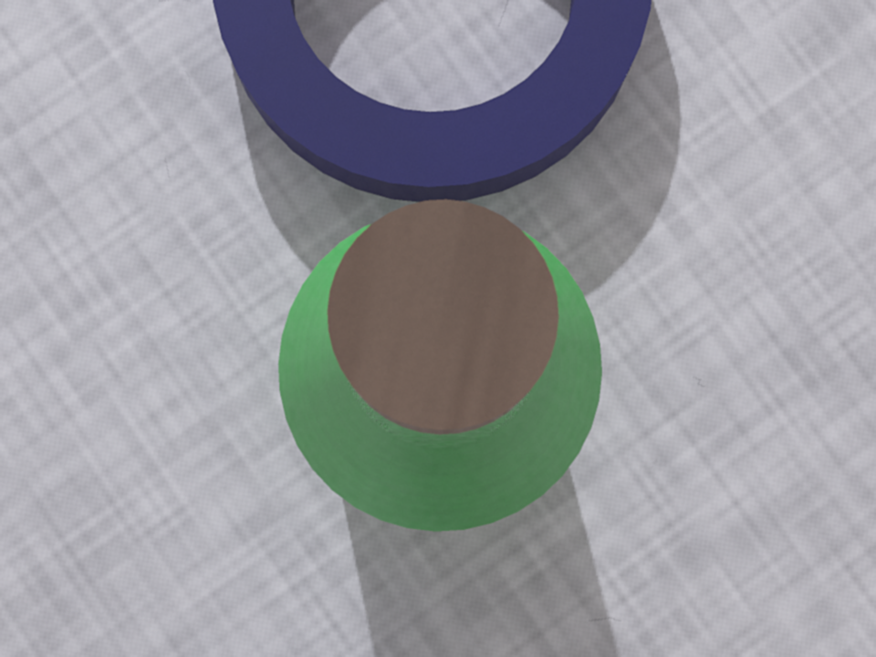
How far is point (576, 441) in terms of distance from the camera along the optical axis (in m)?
0.302

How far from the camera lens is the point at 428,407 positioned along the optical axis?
0.215 meters

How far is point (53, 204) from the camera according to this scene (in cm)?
45.1

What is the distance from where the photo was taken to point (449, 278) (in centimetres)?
21.6

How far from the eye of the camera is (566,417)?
0.291 meters

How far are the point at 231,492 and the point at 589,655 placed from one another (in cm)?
10.4

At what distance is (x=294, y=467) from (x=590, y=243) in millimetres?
100

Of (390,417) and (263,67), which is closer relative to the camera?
(390,417)

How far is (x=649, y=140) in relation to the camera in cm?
45.3

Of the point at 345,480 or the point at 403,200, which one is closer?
the point at 345,480

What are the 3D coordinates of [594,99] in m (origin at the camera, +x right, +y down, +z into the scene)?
(0.040, -0.059, 0.430)

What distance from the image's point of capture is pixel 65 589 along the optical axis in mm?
441

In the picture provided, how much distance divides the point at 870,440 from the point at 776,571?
1.70 inches

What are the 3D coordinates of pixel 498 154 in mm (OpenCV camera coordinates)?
(16, -45, 428)

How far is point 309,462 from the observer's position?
305mm

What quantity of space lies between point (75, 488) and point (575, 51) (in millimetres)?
175

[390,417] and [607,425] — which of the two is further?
[607,425]
